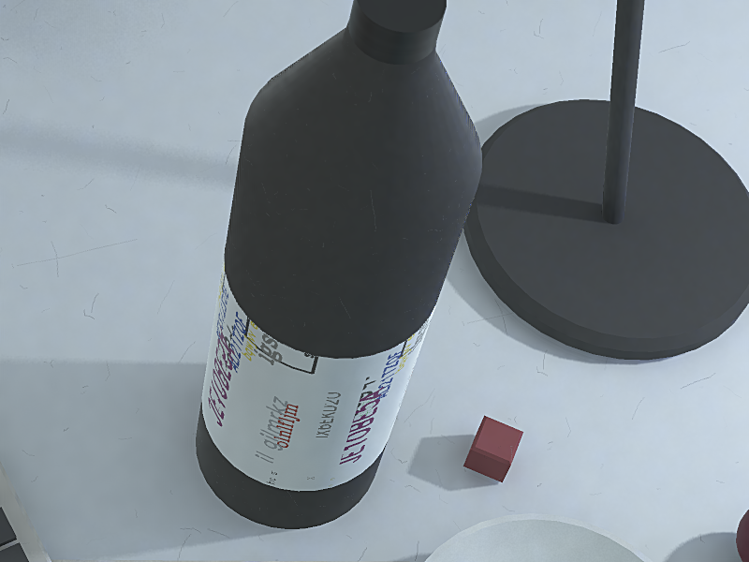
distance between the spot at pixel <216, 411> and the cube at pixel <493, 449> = 142 mm.
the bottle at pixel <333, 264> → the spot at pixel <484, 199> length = 293 mm.
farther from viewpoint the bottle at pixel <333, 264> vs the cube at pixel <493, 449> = The cube.
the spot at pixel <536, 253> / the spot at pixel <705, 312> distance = 91 mm.
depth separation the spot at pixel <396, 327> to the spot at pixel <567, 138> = 269 mm.
